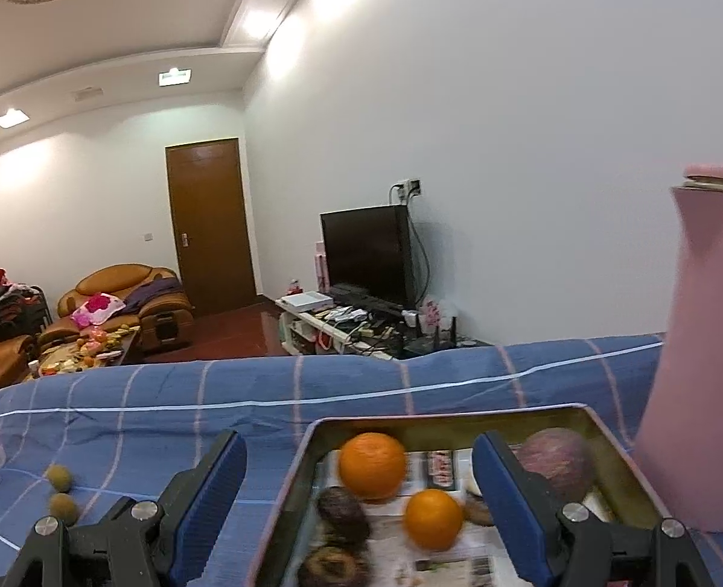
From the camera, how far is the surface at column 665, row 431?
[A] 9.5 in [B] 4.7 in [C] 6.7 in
[C]
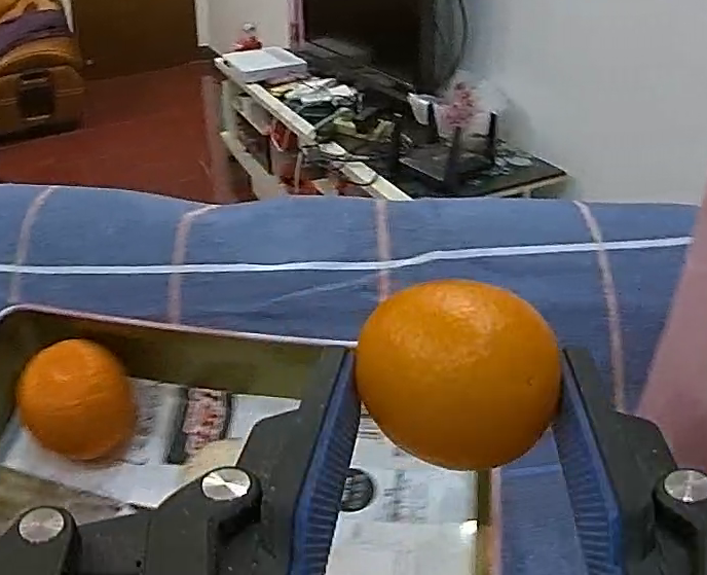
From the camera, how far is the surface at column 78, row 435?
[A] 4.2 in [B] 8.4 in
[B]
